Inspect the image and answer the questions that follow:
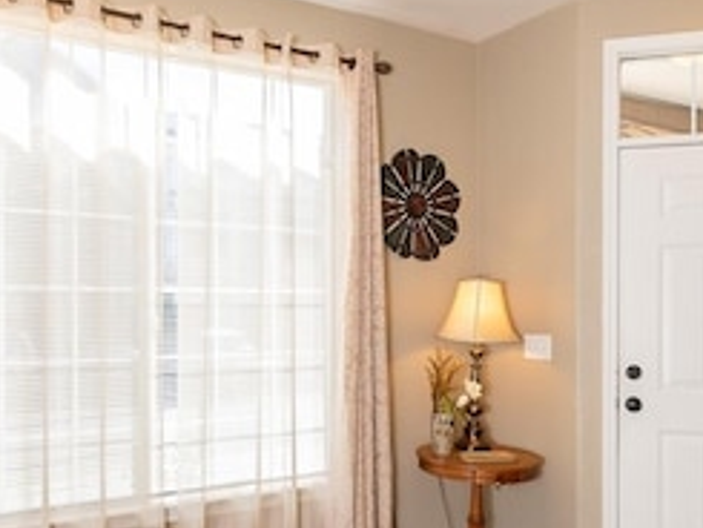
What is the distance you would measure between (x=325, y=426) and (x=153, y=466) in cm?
77

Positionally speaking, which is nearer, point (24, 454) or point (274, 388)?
point (24, 454)

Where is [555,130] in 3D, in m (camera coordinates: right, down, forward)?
(0.91, -0.60, 3.43)

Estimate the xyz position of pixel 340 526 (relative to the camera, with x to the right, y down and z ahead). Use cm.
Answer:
(-6, 115, 315)

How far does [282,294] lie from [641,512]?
5.95ft

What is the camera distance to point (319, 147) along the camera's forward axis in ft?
10.6

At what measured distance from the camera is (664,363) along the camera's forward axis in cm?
321

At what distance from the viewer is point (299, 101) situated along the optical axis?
3.19m

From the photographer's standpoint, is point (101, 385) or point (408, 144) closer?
point (101, 385)

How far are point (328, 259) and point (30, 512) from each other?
153 cm

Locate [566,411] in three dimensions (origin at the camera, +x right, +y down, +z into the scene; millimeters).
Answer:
(954, 672, 3336)

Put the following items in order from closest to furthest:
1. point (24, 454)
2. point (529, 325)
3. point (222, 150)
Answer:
point (24, 454) → point (222, 150) → point (529, 325)

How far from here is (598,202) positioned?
10.8 ft

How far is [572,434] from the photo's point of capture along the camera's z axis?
3299mm

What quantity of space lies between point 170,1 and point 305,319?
1.40 m

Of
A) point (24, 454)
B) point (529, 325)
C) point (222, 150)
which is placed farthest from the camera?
point (529, 325)

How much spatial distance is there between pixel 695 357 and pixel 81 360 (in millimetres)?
2491

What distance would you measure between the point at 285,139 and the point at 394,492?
5.59 ft

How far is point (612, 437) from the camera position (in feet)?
10.6

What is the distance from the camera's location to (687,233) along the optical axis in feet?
10.5

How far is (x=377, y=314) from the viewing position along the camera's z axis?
3274 mm

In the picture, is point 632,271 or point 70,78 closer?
point 70,78

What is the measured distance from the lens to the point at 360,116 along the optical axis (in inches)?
130
